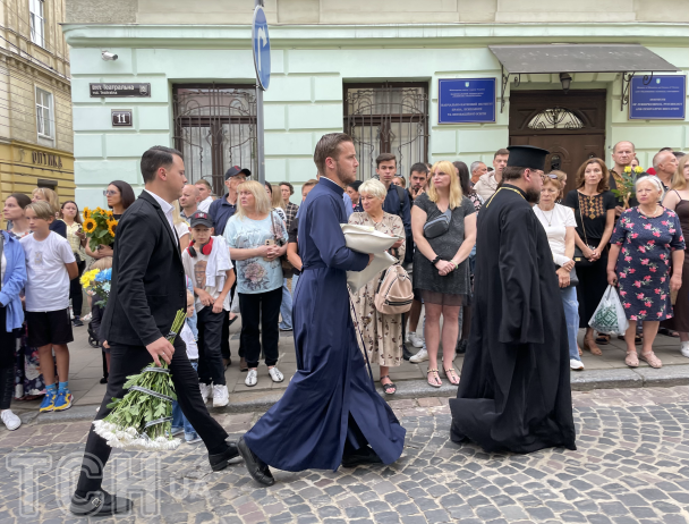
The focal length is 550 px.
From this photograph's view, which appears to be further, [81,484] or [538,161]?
[538,161]

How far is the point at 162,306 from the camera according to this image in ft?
10.7

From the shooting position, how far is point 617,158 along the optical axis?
22.6ft

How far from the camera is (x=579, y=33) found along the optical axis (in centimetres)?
969

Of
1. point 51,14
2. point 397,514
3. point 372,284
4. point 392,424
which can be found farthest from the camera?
point 51,14

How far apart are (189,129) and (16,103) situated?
17.0m

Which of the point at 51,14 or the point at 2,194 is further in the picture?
the point at 51,14

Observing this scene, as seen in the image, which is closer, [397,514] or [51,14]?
[397,514]

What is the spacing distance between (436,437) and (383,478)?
2.62ft

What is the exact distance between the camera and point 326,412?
349 centimetres

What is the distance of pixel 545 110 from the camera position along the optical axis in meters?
10.1

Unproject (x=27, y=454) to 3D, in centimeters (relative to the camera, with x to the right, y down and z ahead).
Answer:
(-243, 147, 418)

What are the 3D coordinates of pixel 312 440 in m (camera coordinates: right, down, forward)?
(-0.20, 1.13, 3.46)

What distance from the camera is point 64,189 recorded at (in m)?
26.5

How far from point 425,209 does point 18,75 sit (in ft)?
77.1

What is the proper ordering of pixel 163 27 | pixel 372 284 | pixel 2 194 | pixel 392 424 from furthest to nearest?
1. pixel 2 194
2. pixel 163 27
3. pixel 372 284
4. pixel 392 424

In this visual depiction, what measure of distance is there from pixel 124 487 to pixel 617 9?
35.4 ft

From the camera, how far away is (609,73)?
375 inches

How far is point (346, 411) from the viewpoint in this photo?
137 inches

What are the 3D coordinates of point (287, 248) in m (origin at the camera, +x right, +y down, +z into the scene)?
(-0.58, -0.13, 5.57)

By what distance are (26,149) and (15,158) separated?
0.83m

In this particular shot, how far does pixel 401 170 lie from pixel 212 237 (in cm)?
580

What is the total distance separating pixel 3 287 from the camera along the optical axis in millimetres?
4766
